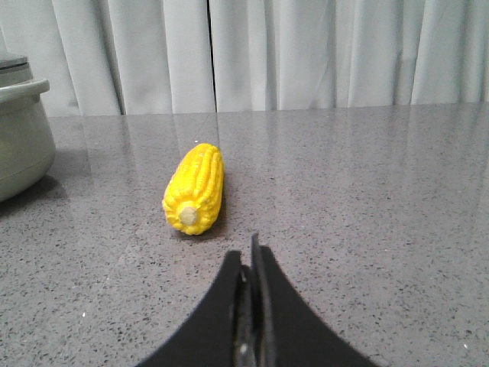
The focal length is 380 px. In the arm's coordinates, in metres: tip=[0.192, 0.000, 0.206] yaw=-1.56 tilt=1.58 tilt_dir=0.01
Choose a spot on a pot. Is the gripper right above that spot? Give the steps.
Pot: at (27, 148)
Going straight down, the gripper lands: below the image
Gap right in the image ≈ -0.230 m
Gap up in the image ≈ 0.281 m
Image right, in the arm's axes = (cos(yaw), sin(yaw)) = (cos(-1.56), sin(-1.56)) = (0.011, -1.000)
Image up, in the arm's axes = (-sin(yaw), cos(yaw)) = (1.000, 0.011)
Move = gap right × image right + gap up × image up = -0.230 × (0.011, -1.000) + 0.281 × (1.000, 0.011) = (0.278, 0.233) m
Goal = tip + move = (0.192, 0.000) + (0.278, 0.233) = (0.470, 0.233) m
Distance to move = √(0.278² + 0.233²) = 0.363 m
Lined up (within 0.02 m)? 0.363 ≥ 0.02, so no
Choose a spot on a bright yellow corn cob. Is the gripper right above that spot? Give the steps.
Bright yellow corn cob: at (192, 198)
Going straight down, the gripper lands: below the image
Gap right in the image ≈ -0.048 m
Gap up in the image ≈ 0.183 m
Image right, in the arm's axes = (cos(yaw), sin(yaw)) = (cos(-1.56), sin(-1.56)) = (0.011, -1.000)
Image up, in the arm's axes = (-sin(yaw), cos(yaw)) = (1.000, 0.011)
Move = gap right × image right + gap up × image up = -0.048 × (0.011, -1.000) + 0.183 × (1.000, 0.011) = (0.182, 0.050) m
Goal = tip + move = (0.192, 0.000) + (0.182, 0.050) = (0.374, 0.050) m
Distance to move = √(0.182² + 0.050²) = 0.189 m
Lined up (within 0.02 m)? 0.189 ≥ 0.02, so no
